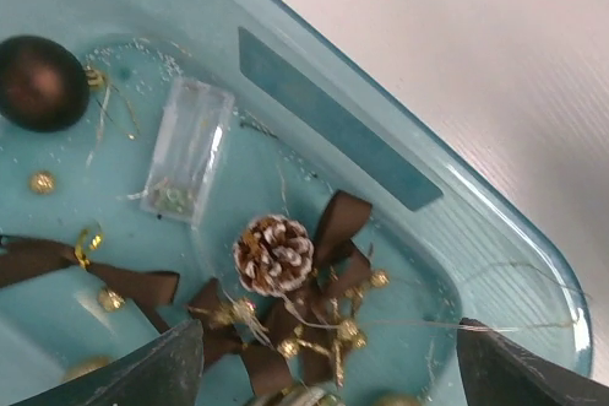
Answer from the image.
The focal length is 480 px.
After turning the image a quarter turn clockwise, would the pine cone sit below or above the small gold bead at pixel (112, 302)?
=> Below.
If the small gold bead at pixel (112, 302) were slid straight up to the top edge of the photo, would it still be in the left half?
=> Yes.
